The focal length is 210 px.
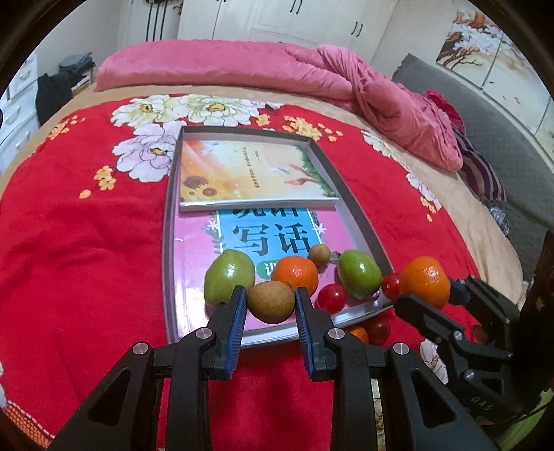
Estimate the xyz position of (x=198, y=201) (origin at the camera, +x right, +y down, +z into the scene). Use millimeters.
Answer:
(-79, -38, 215)

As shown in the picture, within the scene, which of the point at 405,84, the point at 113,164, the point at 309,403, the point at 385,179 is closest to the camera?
the point at 309,403

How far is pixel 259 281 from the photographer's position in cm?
19.6

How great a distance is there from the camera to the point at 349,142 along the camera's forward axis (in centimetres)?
41.8

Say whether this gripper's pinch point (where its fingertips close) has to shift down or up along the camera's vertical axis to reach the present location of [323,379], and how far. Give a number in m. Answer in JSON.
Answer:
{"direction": "down", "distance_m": 0.018}

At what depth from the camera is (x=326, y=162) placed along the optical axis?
0.318 meters

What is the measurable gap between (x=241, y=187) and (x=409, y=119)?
0.617m

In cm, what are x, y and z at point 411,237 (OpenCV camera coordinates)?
(23.5, -0.1, 30.7)

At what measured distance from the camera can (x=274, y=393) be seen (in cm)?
14.4

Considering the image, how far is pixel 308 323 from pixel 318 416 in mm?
134

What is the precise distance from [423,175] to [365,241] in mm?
466

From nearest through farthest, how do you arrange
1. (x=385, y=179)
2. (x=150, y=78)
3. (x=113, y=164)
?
(x=113, y=164)
(x=385, y=179)
(x=150, y=78)

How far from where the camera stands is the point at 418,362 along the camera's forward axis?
5.4 centimetres

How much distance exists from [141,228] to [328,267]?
8.07 inches

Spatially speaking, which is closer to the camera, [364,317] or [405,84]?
[364,317]

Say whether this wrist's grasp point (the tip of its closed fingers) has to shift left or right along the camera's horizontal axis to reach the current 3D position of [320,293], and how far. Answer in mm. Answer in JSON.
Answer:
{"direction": "right", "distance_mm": 43}

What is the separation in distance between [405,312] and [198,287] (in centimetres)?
16.3

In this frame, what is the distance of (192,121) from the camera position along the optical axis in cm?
32.8

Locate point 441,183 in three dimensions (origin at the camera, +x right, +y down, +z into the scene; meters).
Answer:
(0.563, -0.180, 0.534)

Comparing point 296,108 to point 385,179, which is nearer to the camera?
point 385,179

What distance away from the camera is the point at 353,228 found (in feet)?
0.886

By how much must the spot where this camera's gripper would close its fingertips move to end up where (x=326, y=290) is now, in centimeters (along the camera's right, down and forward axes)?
(4.8, 1.3, 5.3)

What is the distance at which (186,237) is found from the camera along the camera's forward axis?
0.663ft

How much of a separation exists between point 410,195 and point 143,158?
481mm

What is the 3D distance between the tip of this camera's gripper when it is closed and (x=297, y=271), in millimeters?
44

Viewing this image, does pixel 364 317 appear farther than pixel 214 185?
No

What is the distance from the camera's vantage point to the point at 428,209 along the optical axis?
359mm
